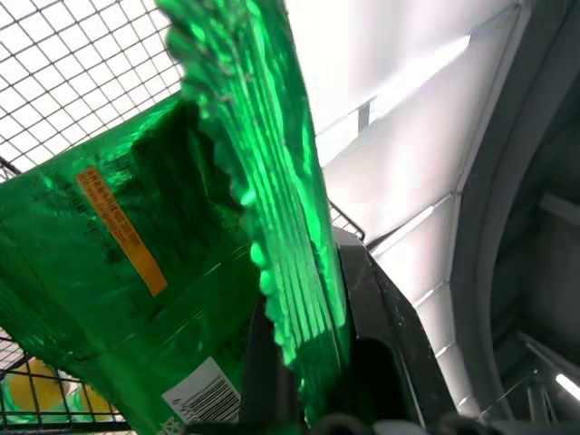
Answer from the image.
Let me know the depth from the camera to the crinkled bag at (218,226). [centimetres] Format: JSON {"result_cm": 10.5}
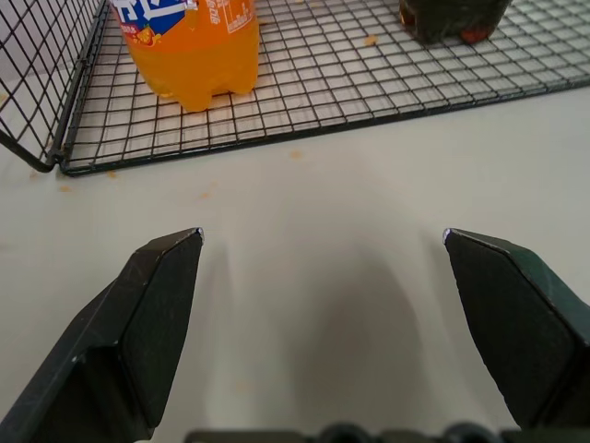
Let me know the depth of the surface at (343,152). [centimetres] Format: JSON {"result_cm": 16.0}
